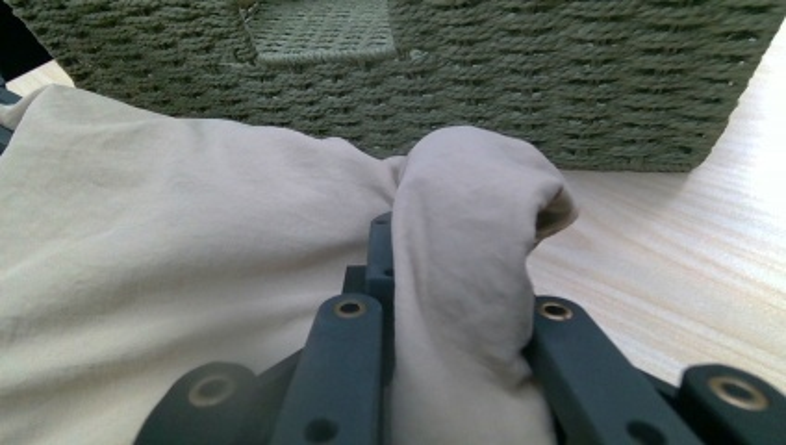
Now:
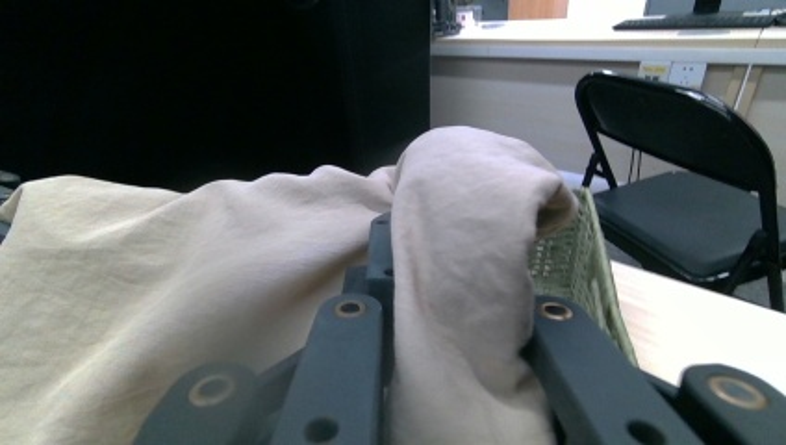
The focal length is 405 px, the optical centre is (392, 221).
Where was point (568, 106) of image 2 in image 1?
out of view
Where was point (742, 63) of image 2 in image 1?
out of view
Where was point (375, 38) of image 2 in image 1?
out of view
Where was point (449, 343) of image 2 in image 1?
moved
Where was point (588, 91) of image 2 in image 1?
out of view
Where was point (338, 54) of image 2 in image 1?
out of view
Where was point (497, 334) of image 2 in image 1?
moved
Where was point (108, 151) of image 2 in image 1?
out of view
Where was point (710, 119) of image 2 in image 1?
out of view
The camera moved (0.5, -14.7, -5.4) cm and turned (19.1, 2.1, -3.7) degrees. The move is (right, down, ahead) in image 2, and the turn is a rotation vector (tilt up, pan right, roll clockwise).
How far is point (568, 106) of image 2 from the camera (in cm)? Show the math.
Same point in image 1: out of view, so can't triangulate
Estimated depth ≈ 149.7 cm
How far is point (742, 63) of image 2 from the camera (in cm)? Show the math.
Same point in image 1: out of view, so can't triangulate
Estimated depth ≈ 112.1 cm
